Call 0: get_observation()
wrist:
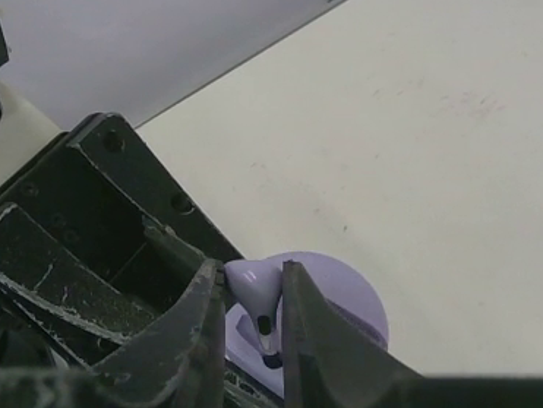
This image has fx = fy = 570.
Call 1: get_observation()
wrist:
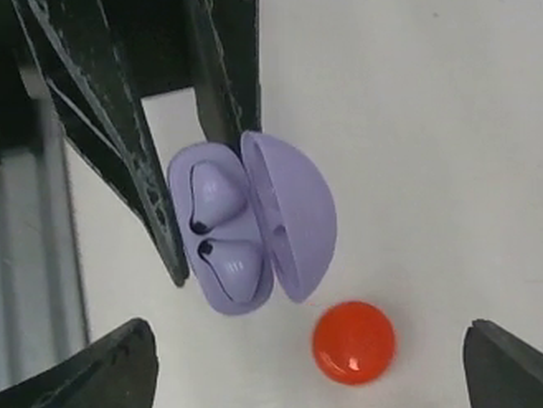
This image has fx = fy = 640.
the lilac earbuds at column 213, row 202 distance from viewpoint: 17 cm.
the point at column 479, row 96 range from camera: 43 cm.
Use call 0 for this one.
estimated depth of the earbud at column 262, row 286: 14 cm.
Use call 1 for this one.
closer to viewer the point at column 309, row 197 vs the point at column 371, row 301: The point at column 309, row 197.
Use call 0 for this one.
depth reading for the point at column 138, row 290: 22 cm.
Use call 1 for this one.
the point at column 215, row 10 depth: 18 cm.
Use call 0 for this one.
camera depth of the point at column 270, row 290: 14 cm.
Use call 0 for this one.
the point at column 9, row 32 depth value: 63 cm.
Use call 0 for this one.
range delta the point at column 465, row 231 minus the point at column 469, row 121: -8 cm.
